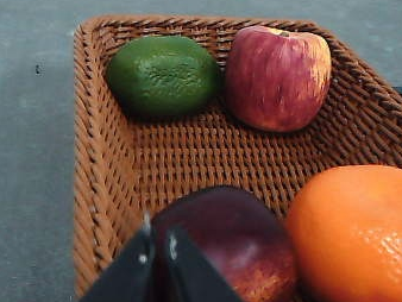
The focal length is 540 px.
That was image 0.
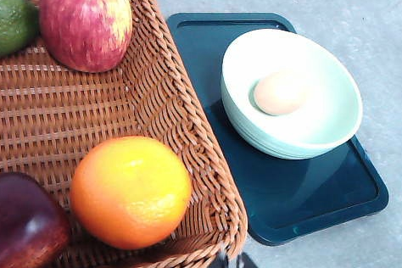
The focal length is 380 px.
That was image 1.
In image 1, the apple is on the left.
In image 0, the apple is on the right.
